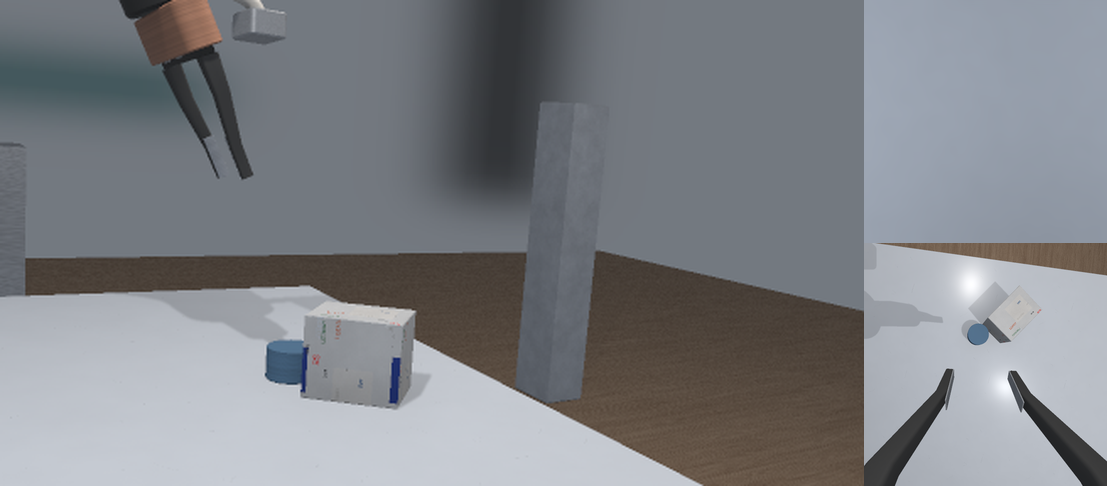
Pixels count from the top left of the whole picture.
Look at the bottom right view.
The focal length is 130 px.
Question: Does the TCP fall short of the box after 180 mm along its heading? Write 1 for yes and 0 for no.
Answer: 0

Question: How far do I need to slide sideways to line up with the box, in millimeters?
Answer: Right 65 mm

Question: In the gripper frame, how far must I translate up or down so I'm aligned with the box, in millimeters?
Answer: Up 31 mm

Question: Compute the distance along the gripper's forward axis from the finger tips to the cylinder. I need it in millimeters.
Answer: 166 mm

